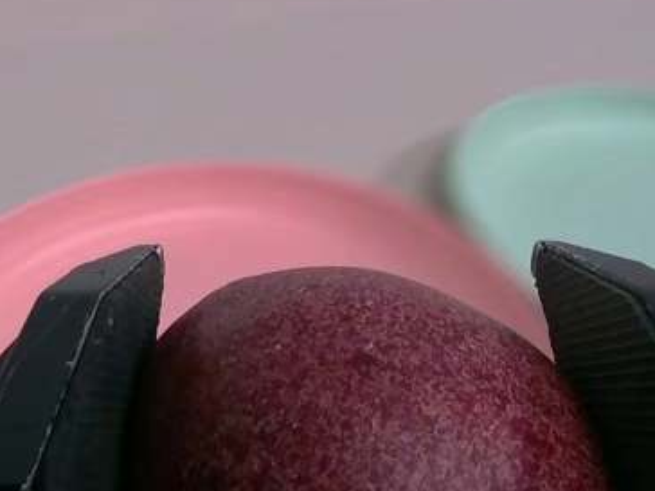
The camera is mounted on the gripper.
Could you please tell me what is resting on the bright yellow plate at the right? That plate is mint green, not yellow.
Calculate the distance from the maroon fruit at (378,464) to the point at (515,394). Give it in centimeters. Digits only. 1.9
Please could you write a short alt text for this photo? A speckled maroon fruit-like object between dark gripper fingers, with blurred pastel plates behind it.
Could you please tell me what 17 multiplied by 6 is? 17 multiplied by 6 is 102.
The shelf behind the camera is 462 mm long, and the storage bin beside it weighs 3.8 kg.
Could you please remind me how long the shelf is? 462 mm
Order the point at (17,369) and the point at (195,249) by distance to the camera: which is closest? point at (17,369)
Where along the depth axis is the point at (493,211), counting from the camera in centimeters? Digits only. 27.4
what depth is the point at (398,178) at
Give it in centimeters. Digits only. 29.9
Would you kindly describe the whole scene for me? A rounded, speckled maroon object that looks like a fruit sits between two dark gripper fingers in the foreground. Behind it are a pink plate and, to the right, a mint green plate, both out of focus. They rest on a plain, pale greyish surface.
